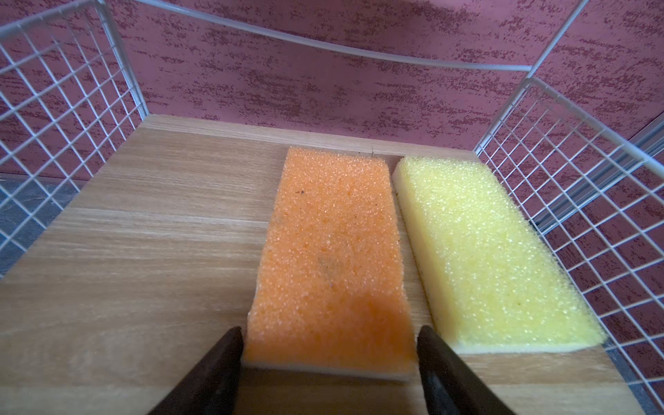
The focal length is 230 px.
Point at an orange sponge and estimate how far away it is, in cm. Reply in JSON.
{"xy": [328, 322], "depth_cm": 9.1}
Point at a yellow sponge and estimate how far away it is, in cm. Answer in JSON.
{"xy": [506, 303], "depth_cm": 11.0}
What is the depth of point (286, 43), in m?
0.293
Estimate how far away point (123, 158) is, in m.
0.156
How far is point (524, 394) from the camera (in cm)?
10.4
